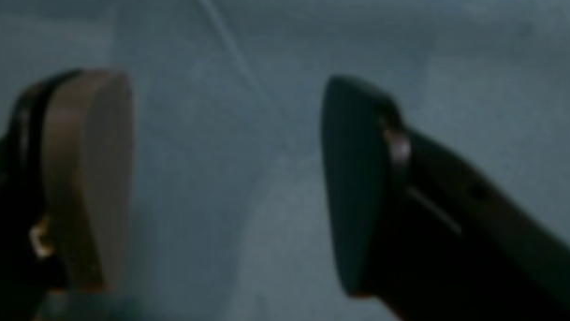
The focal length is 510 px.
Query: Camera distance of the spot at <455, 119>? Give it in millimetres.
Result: ~197mm
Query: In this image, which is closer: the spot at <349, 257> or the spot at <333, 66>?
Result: the spot at <349, 257>
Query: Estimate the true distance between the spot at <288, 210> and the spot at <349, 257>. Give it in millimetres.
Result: ~102mm
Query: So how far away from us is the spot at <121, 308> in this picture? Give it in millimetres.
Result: ~201mm
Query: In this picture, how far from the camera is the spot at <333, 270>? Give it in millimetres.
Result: ~198mm
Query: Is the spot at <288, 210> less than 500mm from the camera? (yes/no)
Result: yes
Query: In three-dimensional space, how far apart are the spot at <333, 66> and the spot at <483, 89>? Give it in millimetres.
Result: ~54mm
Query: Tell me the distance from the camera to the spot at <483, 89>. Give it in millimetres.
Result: ~196mm
